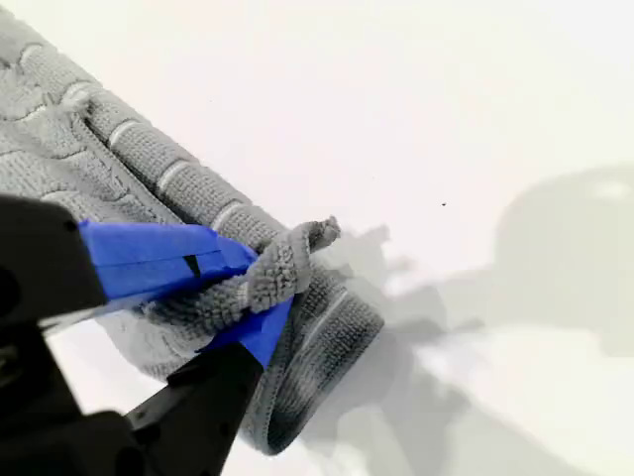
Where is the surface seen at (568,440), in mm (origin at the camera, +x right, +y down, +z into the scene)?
(84, 69, 152)

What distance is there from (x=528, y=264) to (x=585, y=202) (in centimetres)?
2.5

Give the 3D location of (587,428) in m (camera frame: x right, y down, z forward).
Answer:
(0.089, 0.064, 0.149)

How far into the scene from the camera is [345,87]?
0.15 m

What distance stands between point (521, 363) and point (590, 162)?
0.07 meters

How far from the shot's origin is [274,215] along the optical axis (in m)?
0.17

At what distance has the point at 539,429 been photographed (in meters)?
0.15

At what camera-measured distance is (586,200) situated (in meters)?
0.14

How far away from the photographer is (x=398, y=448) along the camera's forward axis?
0.18 metres

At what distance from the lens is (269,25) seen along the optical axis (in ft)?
0.51

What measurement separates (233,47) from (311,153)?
0.156ft

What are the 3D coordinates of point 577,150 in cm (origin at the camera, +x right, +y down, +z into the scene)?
(7.6, -2.6, 13.4)

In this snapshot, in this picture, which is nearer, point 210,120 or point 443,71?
point 443,71

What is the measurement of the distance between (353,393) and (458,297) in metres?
0.06

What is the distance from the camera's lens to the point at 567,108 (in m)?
0.13

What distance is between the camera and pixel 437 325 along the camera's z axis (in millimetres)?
163

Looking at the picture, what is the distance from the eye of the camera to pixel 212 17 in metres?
0.16

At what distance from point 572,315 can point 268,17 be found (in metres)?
0.14

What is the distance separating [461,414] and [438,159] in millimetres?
93
